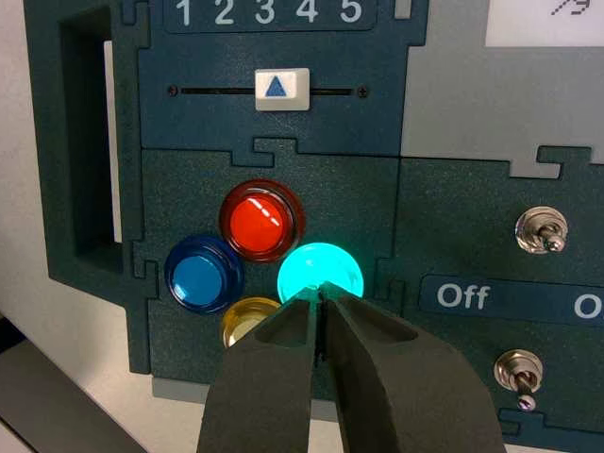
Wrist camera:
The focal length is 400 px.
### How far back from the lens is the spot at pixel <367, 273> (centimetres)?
15.5 centimetres

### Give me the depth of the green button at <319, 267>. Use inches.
6.0 inches

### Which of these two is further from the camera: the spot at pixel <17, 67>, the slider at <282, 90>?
the spot at pixel <17, 67>

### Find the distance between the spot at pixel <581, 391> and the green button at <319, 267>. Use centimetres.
10.9 centimetres

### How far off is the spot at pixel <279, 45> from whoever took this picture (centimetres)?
14.4 centimetres

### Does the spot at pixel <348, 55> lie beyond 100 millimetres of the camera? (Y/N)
Y

